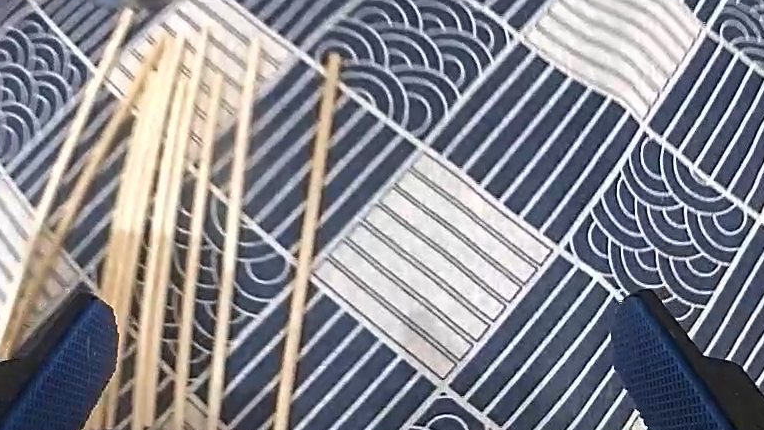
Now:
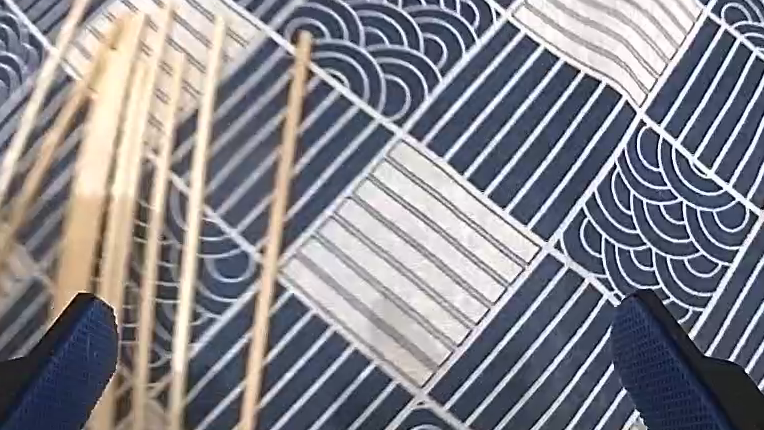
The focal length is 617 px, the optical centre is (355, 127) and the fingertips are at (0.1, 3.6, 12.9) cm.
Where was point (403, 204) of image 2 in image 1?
[425, 211]
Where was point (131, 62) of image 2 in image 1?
[171, 82]
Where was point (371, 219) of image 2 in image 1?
[396, 225]
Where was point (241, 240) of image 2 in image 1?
[276, 245]
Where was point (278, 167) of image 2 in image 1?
[310, 178]
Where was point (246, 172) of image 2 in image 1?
[281, 183]
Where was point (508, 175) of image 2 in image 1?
[521, 184]
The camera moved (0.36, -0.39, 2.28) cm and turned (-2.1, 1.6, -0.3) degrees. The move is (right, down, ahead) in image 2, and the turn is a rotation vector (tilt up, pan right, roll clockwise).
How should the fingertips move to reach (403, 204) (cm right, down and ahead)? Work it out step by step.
Same point in image 1: (425, 211)
Lens distortion: small
Corrected for the turn = (425, 211) rotated by (2.1, -1.6, 0.3) degrees = (407, 188)
Parallax in y = 188 - 204 = -16 px
Pixels from centre = 188 - 127 = 61 px
Depth = (focal length · move down - pixels from centre · move ahead) / parallax = (617 · (-0.39) - 61 · 2.28) / (-16) = (-240.63 - 139.08) / (-16) = -379.71 / (-16) = 23.7 cm
Right of the camera = (x - centre x) · depth / focal length = (403 - 355) · 23.7 / 617 = 1.8 cm
Down from the camera = (y - centre y) · depth / focal length = (204 - 127) · 23.7 / 617 = 3.0 cm
Offset = (right, down, depth) - fingertips = (1.8, 3.0, 23.7) - (0.1, 3.6, 12.9) = (1.7, -0.6, 10.8) cm
Between the fingers? no
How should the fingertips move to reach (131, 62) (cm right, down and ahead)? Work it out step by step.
Same point in image 1: (171, 82)
Lens distortion: too large to triangulate
Depth ≈ 26.9 cm
Right of the camera ≈ -10.3 cm
Down from the camera ≈ -3.0 cm
Offset = (right, down, depth) - fingertips = (-10.3, -3.0, 26.9) - (0.1, 3.6, 12.9) = (-10.4, -6.6, 14.0) cm
Between the fingers? no
